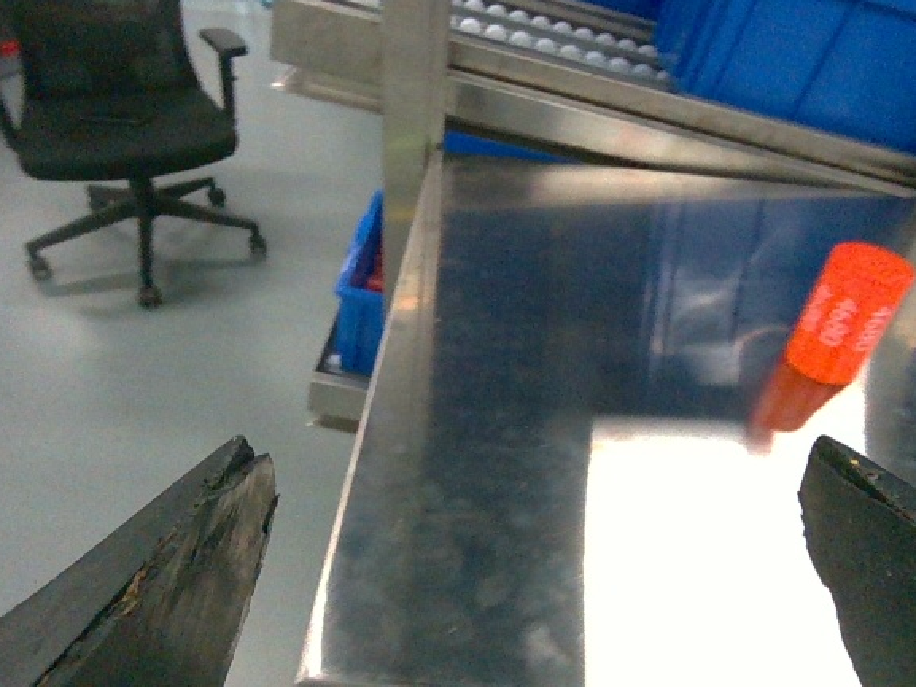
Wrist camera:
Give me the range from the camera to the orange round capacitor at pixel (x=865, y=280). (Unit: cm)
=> 37.6 centimetres
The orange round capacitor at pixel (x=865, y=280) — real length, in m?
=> 0.092 metres
